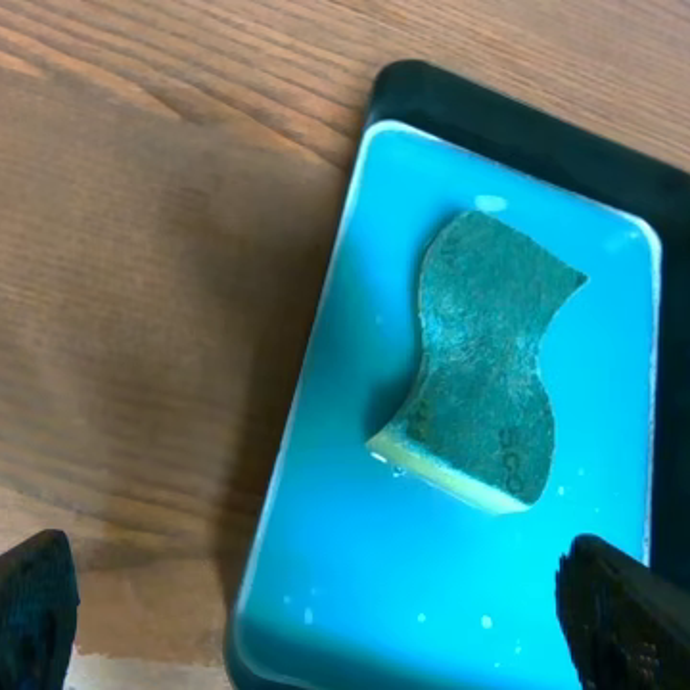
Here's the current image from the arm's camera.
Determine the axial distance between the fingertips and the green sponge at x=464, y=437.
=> Looks like 128 millimeters.
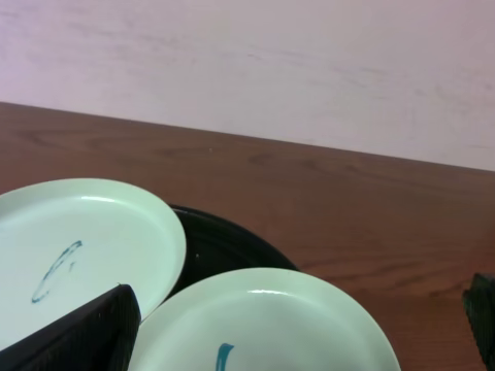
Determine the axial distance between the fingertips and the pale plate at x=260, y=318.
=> Looks like 124 millimeters.
